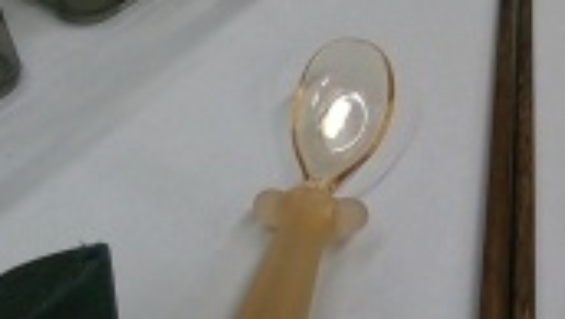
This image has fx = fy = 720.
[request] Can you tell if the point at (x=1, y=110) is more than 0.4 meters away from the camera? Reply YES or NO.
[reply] NO
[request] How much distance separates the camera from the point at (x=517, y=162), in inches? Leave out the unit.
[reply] 7.5
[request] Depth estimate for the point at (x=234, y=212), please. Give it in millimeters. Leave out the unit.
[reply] 183
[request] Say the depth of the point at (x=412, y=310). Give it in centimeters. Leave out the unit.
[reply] 16.2
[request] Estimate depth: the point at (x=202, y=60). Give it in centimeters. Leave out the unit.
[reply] 22.3
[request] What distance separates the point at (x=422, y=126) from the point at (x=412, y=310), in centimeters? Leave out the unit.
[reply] 6.2
